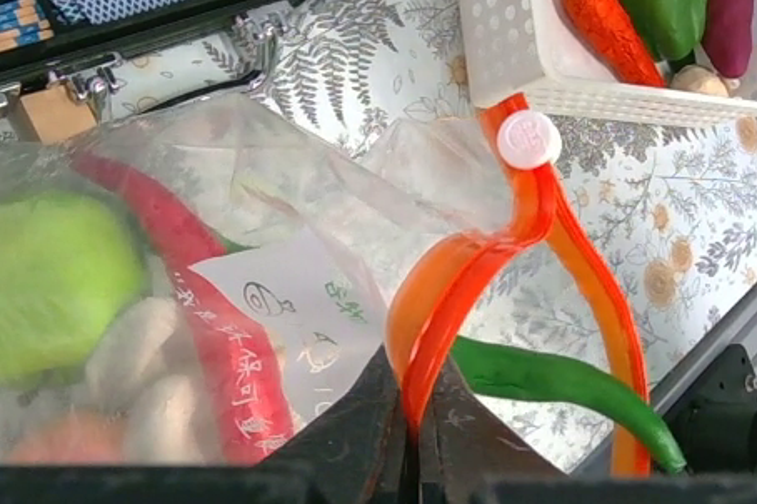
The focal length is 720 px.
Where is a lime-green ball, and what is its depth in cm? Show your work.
Location: (39, 274)
Edge pixels: (7, 205), (56, 367)
Span in pixels = sqrt((56 - 7)**2 + (367 - 205)**2) = 169 px
Actual span ~ 6.3 cm
Distance from the camera = focal length * actual span / span in pixels = 720 * 6.3 / 169 = 26.8 cm
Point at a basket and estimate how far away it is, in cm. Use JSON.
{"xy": [526, 54], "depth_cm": 42.6}
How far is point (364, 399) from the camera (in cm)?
10.6
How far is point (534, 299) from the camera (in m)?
0.50
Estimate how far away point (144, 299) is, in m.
0.27
